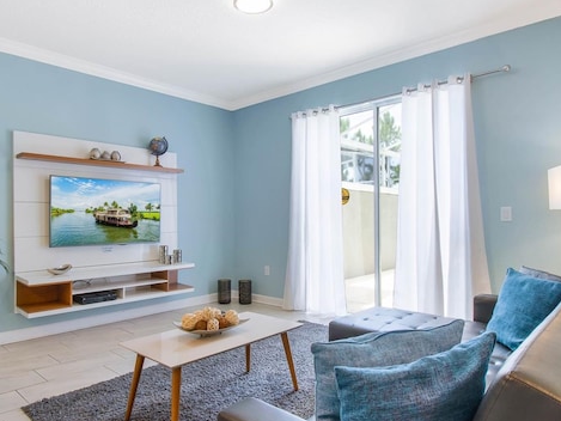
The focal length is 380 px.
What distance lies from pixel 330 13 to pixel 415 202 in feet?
5.95

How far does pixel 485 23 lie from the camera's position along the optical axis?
3322 mm

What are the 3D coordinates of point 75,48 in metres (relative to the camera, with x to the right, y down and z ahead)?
(-1.93, -1.52, 3.50)

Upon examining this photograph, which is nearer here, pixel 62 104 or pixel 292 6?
pixel 292 6

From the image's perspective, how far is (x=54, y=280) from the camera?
3.16 m

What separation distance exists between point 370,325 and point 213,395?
1.07m

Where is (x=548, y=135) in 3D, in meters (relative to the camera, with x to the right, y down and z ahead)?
(2.06, -0.57, 3.07)

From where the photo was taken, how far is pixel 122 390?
2342 millimetres

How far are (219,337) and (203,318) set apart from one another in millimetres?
142

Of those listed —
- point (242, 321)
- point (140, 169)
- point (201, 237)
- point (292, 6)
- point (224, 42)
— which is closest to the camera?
point (242, 321)

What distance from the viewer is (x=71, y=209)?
362cm

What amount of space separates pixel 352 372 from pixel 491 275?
2893mm

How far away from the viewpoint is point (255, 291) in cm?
505

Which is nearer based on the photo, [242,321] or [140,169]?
[242,321]

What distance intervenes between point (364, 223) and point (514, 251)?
4.78 ft

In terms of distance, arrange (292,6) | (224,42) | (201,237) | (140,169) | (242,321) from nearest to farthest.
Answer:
(242,321)
(292,6)
(224,42)
(140,169)
(201,237)

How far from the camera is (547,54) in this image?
3.10m

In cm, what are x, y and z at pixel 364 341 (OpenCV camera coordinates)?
(24, 38, 109)

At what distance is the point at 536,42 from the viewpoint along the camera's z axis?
315cm

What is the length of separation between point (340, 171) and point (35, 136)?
309cm

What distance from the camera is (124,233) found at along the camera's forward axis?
4.04m

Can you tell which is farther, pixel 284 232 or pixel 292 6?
pixel 284 232

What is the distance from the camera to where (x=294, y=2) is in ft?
9.45
